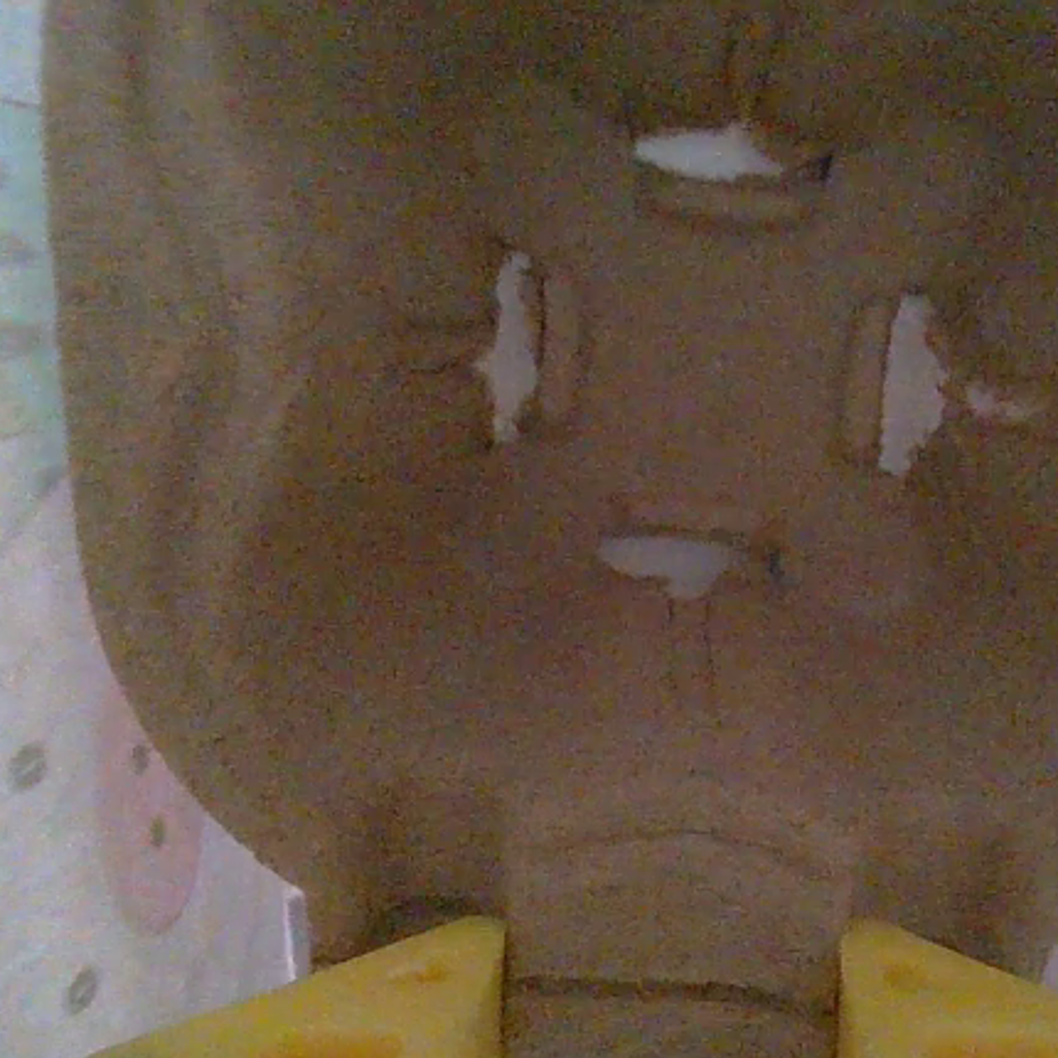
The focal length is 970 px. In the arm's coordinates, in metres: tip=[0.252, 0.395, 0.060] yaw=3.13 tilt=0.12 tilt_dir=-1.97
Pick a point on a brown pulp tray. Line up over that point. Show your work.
Brown pulp tray: pixel (687, 567)
Spot straight below the gripper: (666, 966)
Gap right in the image ≈ 0.005 m
Gap up in the image ≈ 0.028 m
Image right, in the arm's axes = (cos(yaw), sin(yaw)) = (cos(3.13), sin(3.13)) = (-1.000, 0.012)
Image up, in the arm's axes = (-sin(yaw), cos(yaw)) = (-0.012, -1.000)
Move = gap right · image right + gap up · image up = 0.005 · (-1.000, 0.012) + 0.028 · (-0.012, -1.000) = (-0.005, -0.028) m
Target = tip + move = (0.252, 0.395) + (-0.005, -0.028) = (0.247, 0.367) m
Distance to move = √((-0.005)² + (-0.028)²) = 0.028 m
Lined up to begin with (within 0.02 m)? 0.028 ≥ 0.02, so no
